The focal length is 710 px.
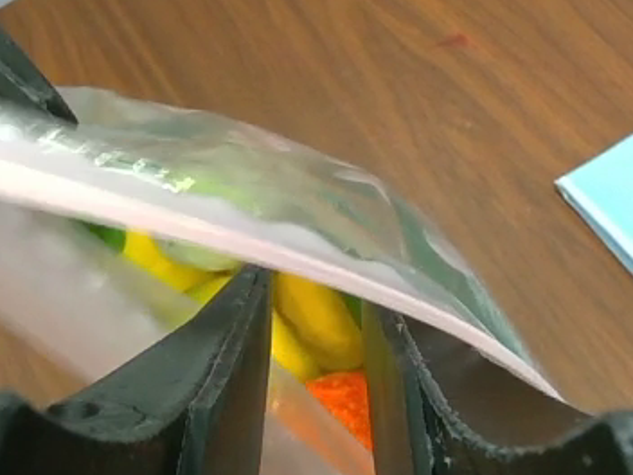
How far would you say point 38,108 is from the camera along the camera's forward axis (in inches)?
4.65

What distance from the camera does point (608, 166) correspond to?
1.324 ft

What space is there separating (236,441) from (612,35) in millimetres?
423

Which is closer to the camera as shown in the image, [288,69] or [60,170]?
[60,170]

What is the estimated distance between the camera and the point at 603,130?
16.39 inches

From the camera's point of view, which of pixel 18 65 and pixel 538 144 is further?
pixel 538 144

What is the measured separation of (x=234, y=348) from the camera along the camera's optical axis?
0.324ft

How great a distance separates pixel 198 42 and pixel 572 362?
0.31 m

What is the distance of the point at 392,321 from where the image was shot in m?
0.11

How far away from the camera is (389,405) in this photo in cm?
9.6

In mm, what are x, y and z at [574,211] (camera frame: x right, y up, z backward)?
(147, 15, -402)

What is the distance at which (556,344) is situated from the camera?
37.9cm

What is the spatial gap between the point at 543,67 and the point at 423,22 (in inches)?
3.30

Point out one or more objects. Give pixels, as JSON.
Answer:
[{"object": "strip", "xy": [315, 312]}]

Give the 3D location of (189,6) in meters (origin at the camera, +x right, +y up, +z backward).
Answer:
(-0.090, 0.164, -0.494)

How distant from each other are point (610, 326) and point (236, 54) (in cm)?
28.7

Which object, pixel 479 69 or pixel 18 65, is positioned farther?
pixel 479 69

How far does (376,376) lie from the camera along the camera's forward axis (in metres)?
0.12
